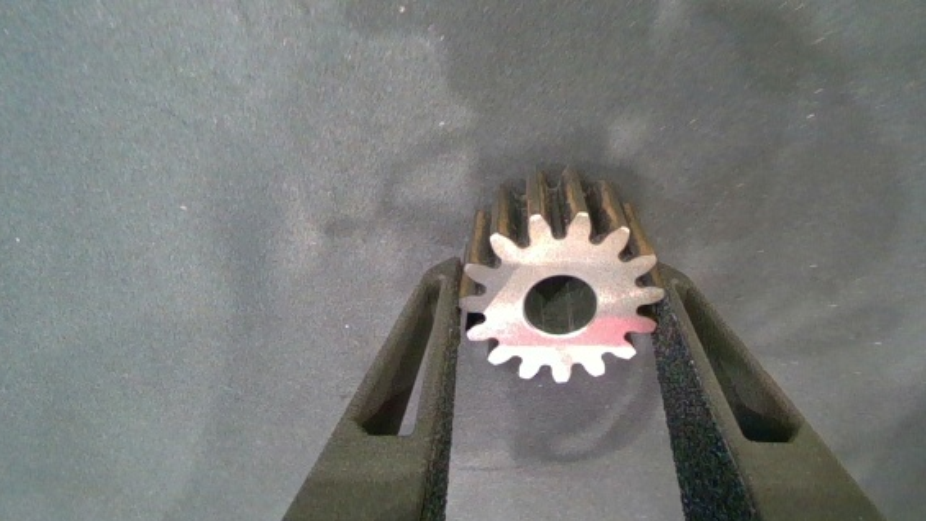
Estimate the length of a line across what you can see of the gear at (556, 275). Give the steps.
Actual size ≈ 4.0 cm
Edge pixels: (461, 296), (655, 255)
Size in pixels = √((655 − 461)² + (296 − 255)²) = 198 px
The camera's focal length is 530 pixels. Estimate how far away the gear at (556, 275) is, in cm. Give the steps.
Distance from the camera = focal length × actual size / size in pixels = 530 × 4.0 / 198 = 10.7 cm
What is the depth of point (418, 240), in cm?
13.1
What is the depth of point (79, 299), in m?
0.14
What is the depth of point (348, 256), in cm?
13.4
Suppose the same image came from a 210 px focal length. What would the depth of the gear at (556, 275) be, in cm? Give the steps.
Distance from the camera = focal length × actual size / size in pixels = 210 × 4.0 / 198 = 4.2 cm
